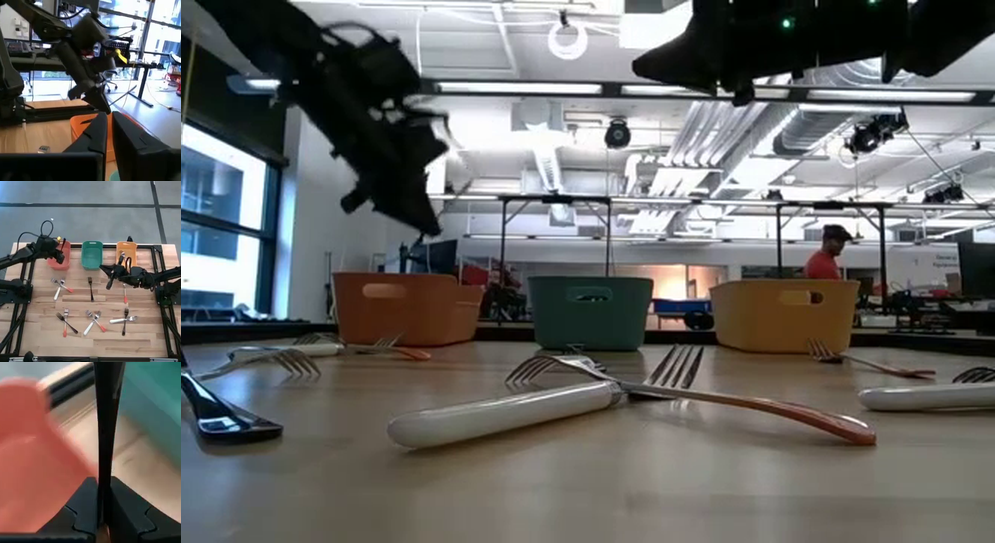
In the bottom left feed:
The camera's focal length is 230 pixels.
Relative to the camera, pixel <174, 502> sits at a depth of 25.0 centimeters.
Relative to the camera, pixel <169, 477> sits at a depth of 26.1 centimeters.
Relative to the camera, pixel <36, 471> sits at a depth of 23.3 centimeters.
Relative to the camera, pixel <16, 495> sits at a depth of 22.0 centimeters.
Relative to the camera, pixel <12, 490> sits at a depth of 22.1 centimeters.
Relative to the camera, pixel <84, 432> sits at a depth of 26.6 centimeters.
